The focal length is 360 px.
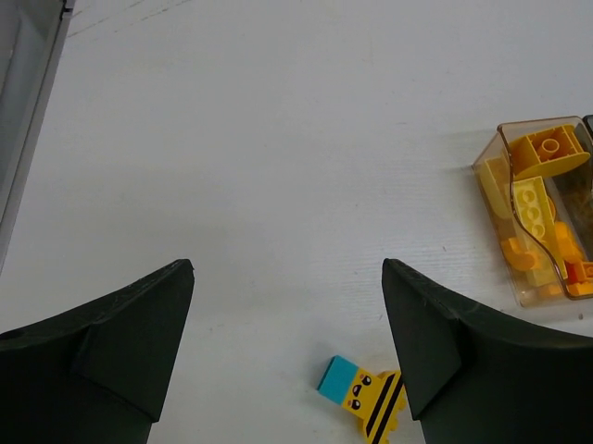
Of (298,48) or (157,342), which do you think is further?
(298,48)

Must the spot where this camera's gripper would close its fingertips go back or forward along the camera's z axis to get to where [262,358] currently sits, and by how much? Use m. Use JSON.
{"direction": "forward", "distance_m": 0.157}

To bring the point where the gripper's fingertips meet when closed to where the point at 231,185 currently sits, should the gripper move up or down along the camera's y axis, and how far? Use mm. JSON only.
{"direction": "up", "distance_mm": 59}

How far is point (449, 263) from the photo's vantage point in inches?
13.34

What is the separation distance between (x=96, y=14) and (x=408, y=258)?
487 mm

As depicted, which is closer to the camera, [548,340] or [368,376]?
[548,340]

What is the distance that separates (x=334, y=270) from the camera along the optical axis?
0.34 metres

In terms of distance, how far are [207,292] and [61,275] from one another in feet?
0.45

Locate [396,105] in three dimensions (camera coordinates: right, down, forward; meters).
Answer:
(0.109, -0.137, 0.406)

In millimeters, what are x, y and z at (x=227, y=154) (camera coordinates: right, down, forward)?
(-75, -76, 381)

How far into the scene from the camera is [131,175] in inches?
14.63

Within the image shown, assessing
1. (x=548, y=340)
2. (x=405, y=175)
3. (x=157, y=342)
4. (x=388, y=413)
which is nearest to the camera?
(x=548, y=340)

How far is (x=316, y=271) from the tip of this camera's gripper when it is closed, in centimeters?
18.9

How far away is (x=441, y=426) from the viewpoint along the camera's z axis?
0.293 feet

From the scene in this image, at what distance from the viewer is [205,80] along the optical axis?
0.42 metres

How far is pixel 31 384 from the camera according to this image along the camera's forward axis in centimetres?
6.1

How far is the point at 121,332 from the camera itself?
9.1 cm

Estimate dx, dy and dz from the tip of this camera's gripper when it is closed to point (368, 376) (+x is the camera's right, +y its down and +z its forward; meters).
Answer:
(0.058, 0.097, 0.125)

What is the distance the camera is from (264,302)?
32.4 cm

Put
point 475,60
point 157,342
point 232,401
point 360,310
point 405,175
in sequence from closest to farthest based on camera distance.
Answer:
1. point 157,342
2. point 232,401
3. point 360,310
4. point 405,175
5. point 475,60

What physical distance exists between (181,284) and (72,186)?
0.994 ft

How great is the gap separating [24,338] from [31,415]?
0.01 m

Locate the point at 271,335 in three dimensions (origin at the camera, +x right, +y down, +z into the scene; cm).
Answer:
(-2.4, 9.4, 31.4)

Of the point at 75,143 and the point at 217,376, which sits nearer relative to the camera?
the point at 217,376

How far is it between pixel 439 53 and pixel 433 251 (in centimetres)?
25.6

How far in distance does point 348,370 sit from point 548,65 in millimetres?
430

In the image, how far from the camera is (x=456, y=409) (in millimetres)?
80
